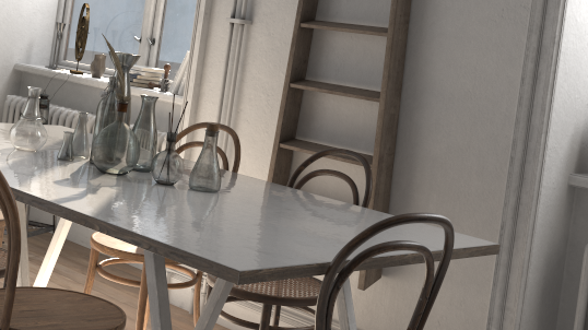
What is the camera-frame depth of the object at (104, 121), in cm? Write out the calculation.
Opposite edges: (110, 78), (93, 158)
True size across the view ≈ 28.1 cm
Size in pixels = sqrt((110 - 93)^2 + (158 - 78)^2) = 82 px
Focal length ≈ 970 px
Distance from the camera = focal length * true size / size in pixels = 970 * 28.1 / 82 = 332.4 cm
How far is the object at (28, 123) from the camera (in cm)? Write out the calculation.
Opposite edges: (39, 87), (23, 151)
True size across the view ≈ 23.0 cm
Size in pixels = sqrt((39 - 23)^2 + (151 - 87)^2) = 66 px
Distance from the camera = focal length * true size / size in pixels = 970 * 23.0 / 66 = 338.0 cm
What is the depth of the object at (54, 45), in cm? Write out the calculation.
Opposite edges: (60, 22), (51, 69)
True size across the view ≈ 29.6 cm
Size in pixels = sqrt((60 - 51)^2 + (69 - 22)^2) = 48 px
Distance from the camera = focal length * true size / size in pixels = 970 * 29.6 / 48 = 598.2 cm
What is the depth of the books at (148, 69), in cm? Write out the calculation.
Opposite edges: (130, 70), (170, 68)
True size across the view ≈ 22.4 cm
Size in pixels = sqrt((170 - 130)^2 + (70 - 68)^2) = 40 px
Distance from the camera = focal length * true size / size in pixels = 970 * 22.4 / 40 = 543.2 cm
